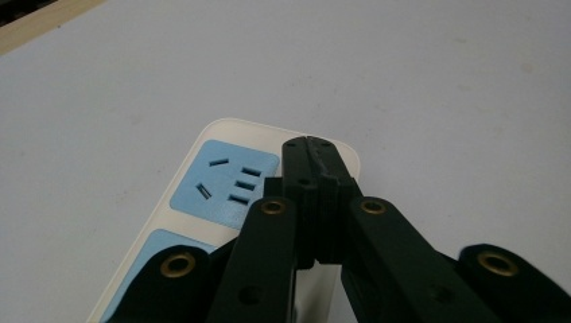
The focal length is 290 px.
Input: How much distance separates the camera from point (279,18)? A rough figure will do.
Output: 9 inches
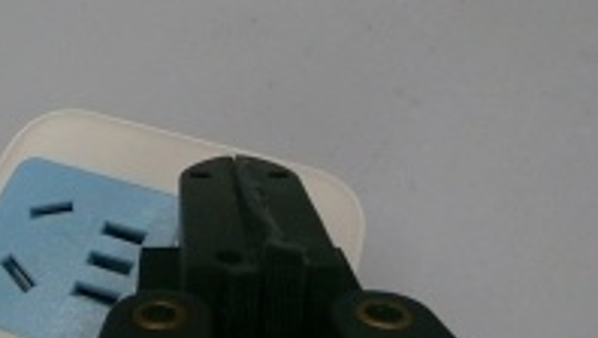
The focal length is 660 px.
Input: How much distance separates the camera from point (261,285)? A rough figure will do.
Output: 3 inches
